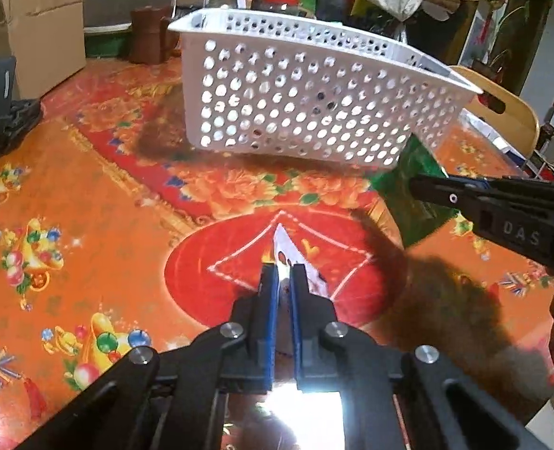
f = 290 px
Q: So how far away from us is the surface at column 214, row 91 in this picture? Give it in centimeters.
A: 21.4
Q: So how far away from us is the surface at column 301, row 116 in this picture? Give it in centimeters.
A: 23.8
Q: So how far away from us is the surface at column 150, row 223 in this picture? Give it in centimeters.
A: 19.9
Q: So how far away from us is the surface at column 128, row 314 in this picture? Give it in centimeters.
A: 15.0
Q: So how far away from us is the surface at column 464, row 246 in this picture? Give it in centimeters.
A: 24.0
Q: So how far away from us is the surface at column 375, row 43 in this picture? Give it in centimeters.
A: 35.8
